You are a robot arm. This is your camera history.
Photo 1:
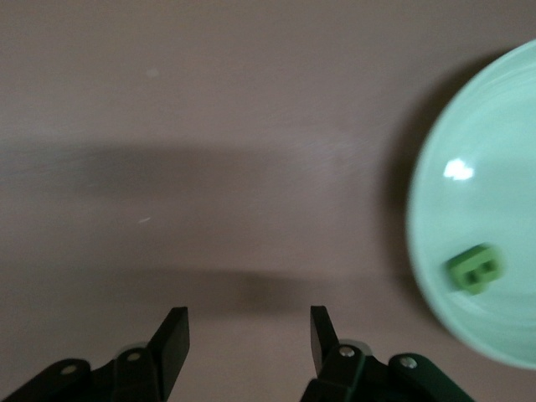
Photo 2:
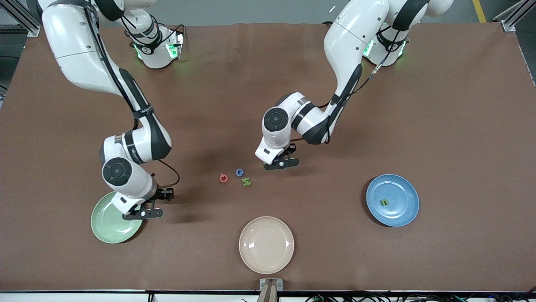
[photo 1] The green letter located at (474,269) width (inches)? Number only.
1.3
